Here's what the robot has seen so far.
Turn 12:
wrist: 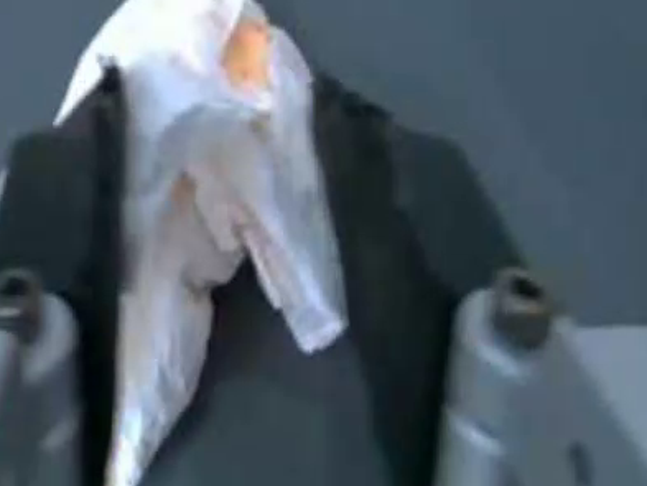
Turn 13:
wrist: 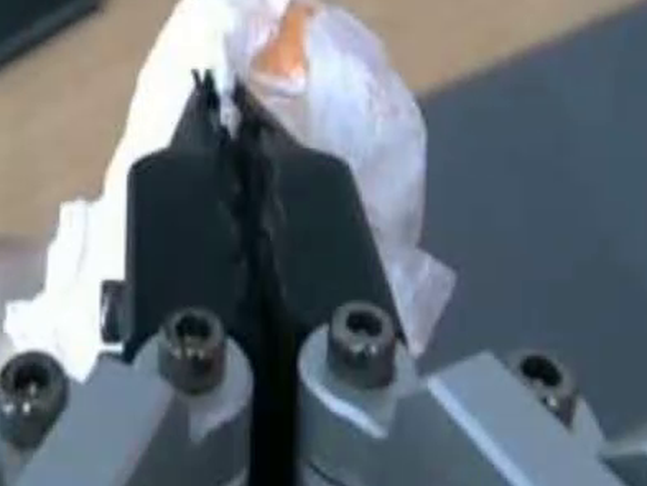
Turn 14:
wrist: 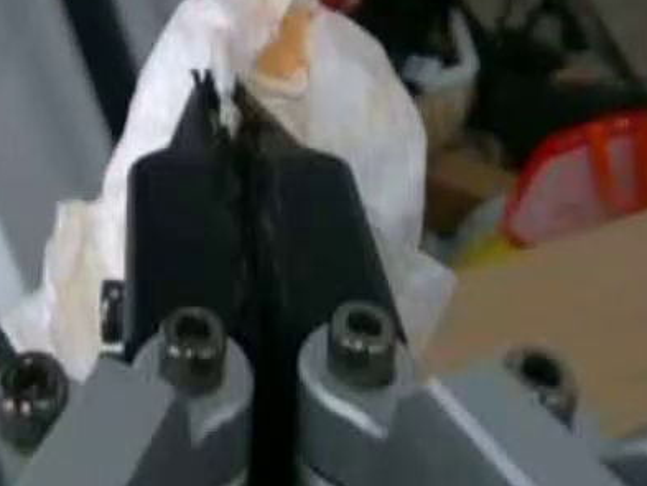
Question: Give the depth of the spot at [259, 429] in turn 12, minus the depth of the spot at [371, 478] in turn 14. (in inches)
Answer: 1.5 in.

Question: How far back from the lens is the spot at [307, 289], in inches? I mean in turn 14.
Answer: 4.3 in.

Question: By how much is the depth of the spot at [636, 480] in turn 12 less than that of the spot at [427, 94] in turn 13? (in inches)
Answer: 8.9 in.

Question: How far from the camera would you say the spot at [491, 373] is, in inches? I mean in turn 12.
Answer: 3.3 in.

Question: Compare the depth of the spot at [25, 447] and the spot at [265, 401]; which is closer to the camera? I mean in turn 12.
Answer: The spot at [25, 447].

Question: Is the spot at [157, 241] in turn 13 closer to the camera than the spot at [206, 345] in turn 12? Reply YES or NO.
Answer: YES.

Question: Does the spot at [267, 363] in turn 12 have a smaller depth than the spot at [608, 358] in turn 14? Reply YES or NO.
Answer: YES.

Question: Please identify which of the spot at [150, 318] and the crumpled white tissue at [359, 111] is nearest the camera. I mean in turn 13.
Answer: The spot at [150, 318].

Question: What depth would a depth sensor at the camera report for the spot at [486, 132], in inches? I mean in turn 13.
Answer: 11.1 in.

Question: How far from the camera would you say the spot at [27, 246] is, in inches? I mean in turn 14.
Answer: 27.2 in.

